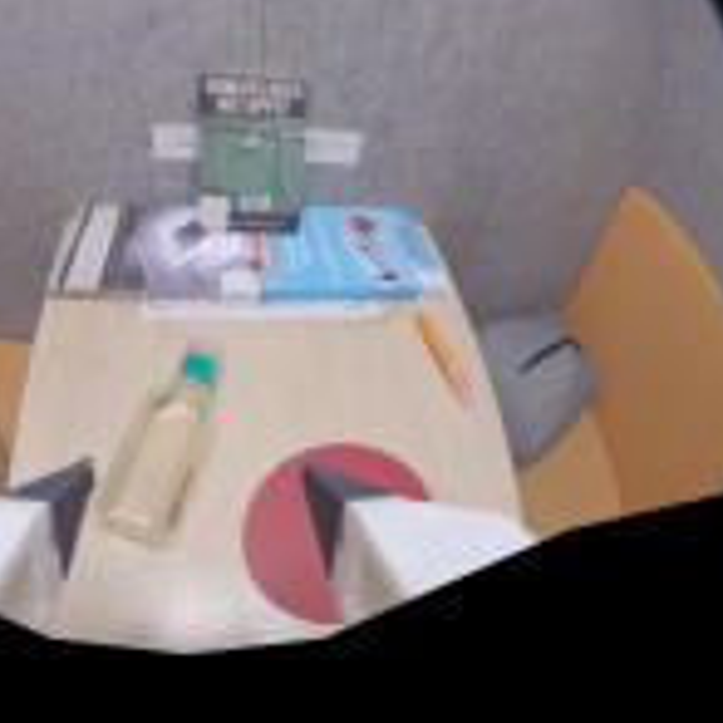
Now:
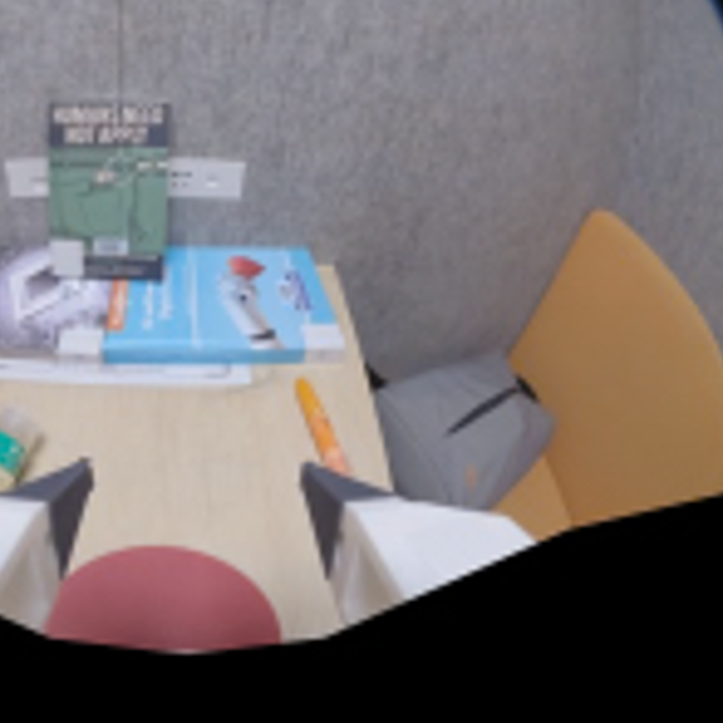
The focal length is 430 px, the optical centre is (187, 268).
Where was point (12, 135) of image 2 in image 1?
[160, 103]
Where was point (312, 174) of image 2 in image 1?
[413, 146]
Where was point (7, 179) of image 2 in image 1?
[152, 143]
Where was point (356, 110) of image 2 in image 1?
[448, 94]
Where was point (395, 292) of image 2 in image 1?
[472, 251]
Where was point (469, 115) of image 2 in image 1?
[531, 101]
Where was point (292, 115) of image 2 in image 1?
[400, 96]
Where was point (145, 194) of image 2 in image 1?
[286, 157]
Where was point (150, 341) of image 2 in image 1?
[299, 281]
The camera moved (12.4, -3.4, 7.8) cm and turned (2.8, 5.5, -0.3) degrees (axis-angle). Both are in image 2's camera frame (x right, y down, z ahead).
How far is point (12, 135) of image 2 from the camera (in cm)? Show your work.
In image 1: (160, 103)
Lens distortion: too large to triangulate
Depth ≈ 47.4 cm
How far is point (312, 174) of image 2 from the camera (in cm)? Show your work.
In image 1: (413, 146)
Lens distortion: too large to triangulate
Depth ≈ 51.6 cm
